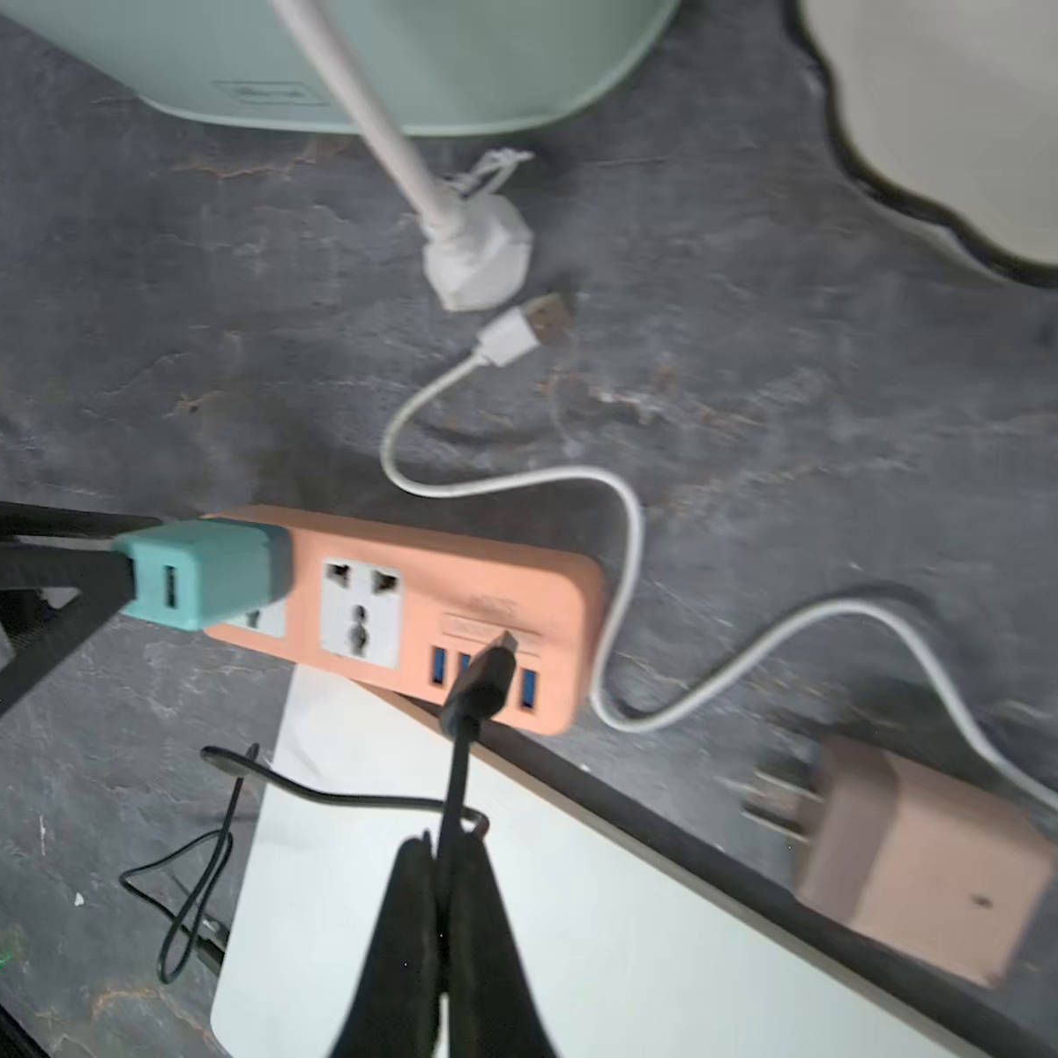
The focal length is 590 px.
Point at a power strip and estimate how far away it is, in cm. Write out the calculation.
Position in the image: (395, 604)
Opposite edges: (388, 689), (415, 529)
Apparent size = sqrt((415 - 388)^2 + (689 - 529)^2) = 162 px
Actual size ≈ 5.3 cm
Depth = focal length * actual size / apparent size = 590 * 5.3 / 162 = 19.3 cm
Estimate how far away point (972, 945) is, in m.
0.15
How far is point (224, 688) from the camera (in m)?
0.29
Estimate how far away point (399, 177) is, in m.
0.14
